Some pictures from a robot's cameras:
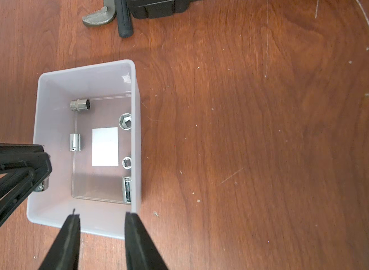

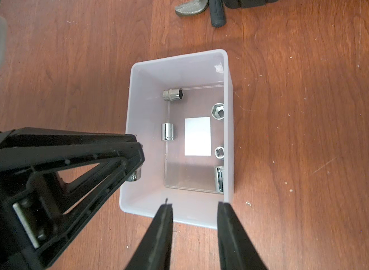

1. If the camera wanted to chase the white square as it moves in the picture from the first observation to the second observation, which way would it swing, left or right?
right
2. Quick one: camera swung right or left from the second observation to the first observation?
right
